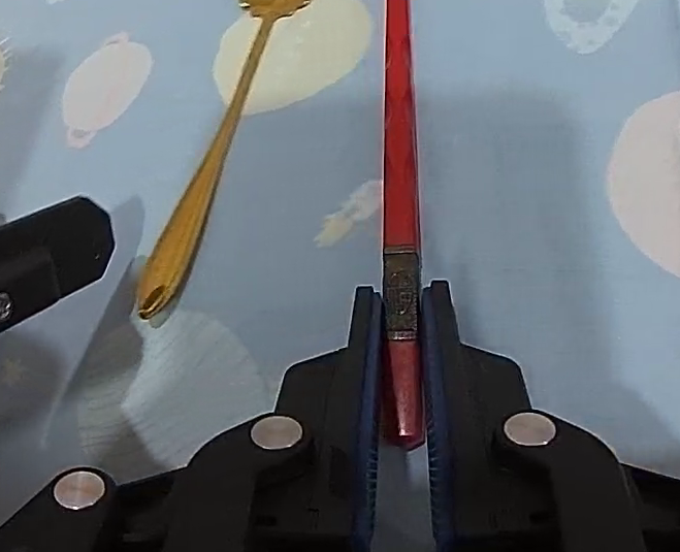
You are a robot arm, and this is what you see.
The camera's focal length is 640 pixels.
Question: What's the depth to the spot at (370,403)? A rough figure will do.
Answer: I'd say 9cm.

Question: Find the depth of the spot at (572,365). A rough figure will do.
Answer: I'd say 12cm.

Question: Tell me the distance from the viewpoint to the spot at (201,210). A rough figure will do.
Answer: It's roughly 16cm from the lens.

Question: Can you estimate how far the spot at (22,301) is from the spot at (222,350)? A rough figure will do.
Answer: Roughly 5cm.

